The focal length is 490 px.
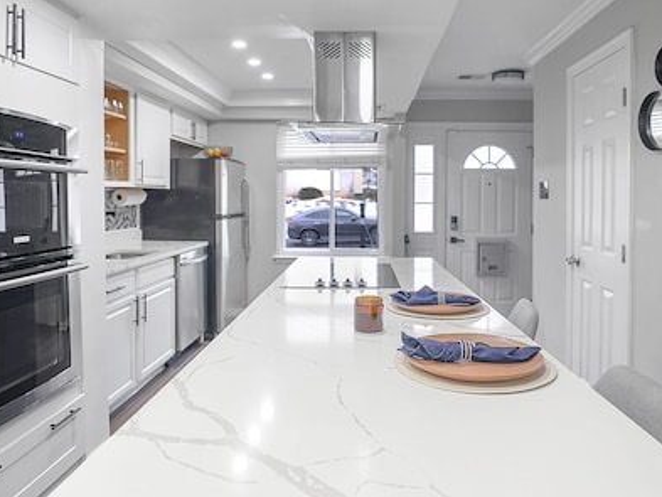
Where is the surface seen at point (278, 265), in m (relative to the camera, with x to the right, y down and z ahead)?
(-0.56, 0.17, 5.45)

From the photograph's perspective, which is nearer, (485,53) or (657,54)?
(657,54)

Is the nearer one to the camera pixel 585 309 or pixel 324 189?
pixel 585 309

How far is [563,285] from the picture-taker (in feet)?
10.7

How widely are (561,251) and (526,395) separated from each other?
2505 millimetres

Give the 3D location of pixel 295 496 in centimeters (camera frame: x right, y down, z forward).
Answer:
(-5, 34, 71)

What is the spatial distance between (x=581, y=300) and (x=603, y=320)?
30cm

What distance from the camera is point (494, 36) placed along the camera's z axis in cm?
328

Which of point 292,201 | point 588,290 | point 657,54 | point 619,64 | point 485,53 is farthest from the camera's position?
point 292,201

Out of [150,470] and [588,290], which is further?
[588,290]

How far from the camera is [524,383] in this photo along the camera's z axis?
3.54 feet

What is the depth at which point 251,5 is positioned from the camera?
2138mm

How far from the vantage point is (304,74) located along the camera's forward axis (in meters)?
4.30

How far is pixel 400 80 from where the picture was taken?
3.46 meters

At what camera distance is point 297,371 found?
3.90 feet

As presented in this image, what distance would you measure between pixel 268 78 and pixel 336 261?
2192 mm

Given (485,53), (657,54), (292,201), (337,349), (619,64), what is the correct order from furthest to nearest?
(292,201) > (485,53) > (619,64) > (657,54) > (337,349)

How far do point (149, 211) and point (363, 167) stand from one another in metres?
2.22

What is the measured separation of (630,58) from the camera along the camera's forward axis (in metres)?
2.25

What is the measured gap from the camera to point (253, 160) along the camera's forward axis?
17.5ft

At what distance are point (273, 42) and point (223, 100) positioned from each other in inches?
61.1

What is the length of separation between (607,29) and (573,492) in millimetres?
2638

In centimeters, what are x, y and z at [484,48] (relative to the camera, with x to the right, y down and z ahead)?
(118, -154, 357)
